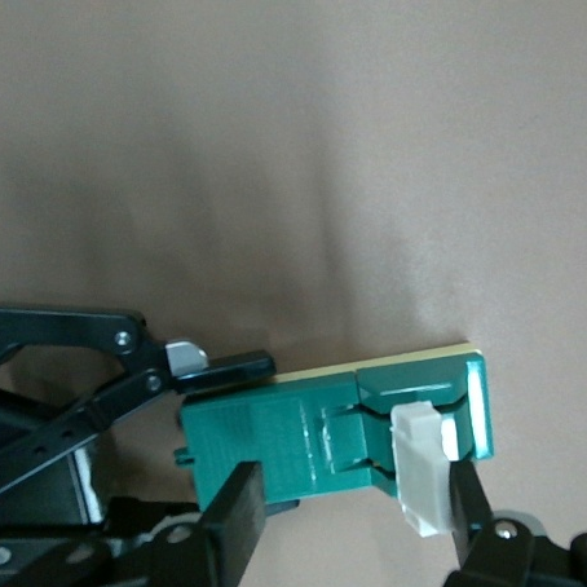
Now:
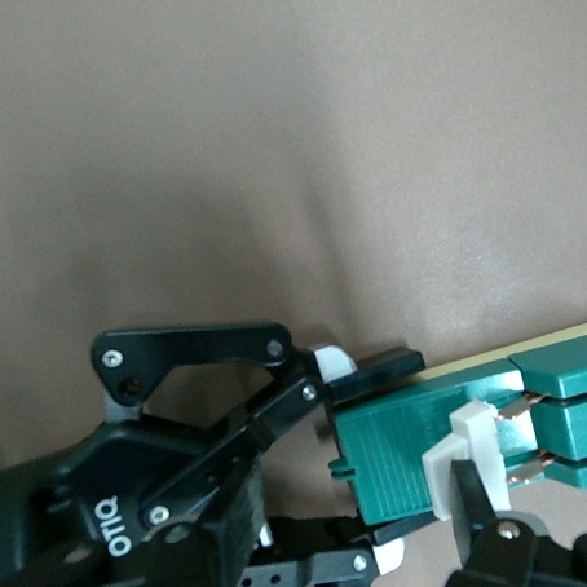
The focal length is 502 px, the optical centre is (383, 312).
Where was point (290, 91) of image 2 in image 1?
[182, 96]
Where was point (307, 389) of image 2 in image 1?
[152, 380]
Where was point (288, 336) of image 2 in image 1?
[143, 328]
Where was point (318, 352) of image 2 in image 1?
[170, 346]
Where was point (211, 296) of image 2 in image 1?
[86, 280]
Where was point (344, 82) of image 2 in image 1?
[235, 94]
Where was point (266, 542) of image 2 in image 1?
[97, 519]
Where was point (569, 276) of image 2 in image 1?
[430, 302]
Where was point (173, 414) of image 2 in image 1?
[36, 388]
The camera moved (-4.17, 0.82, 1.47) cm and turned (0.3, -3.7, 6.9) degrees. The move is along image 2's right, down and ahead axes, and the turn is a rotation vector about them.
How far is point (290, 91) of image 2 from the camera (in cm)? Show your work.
Same point in image 1: (182, 96)
Lens distortion: small
With the camera's turn undone = (182, 96) rotated by (-0.3, 3.7, -6.9) degrees = (196, 127)
Shift in x = 196 − 290 = -94 px
Pixels from centre = 196 − 383 = -187 px
Depth = (focal length × move right − pixels from centre × move ahead) / shift = (502 × (-4.17) − (-187) × 1.47) / (-94) = (-2093.34 − (-274.89)) / (-94) = -1818.45 / (-94) = 19.3 cm
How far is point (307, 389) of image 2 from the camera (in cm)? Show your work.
Same point in image 1: (152, 380)
Lens distortion: small
With the camera's turn undone = (152, 380) rotated by (-0.3, 3.7, -6.9) degrees = (200, 406)
Shift in x = 200 − 307 = -107 px
Pixels from centre = 200 − 383 = -183 px
Depth = (focal length × move right − pixels from centre × move ahead) / shift = (502 × (-4.17) − (-183) × 1.47) / (-107) = (-2093.34 − (-269.01)) / (-107) = -1824.33 / (-107) = 17.0 cm
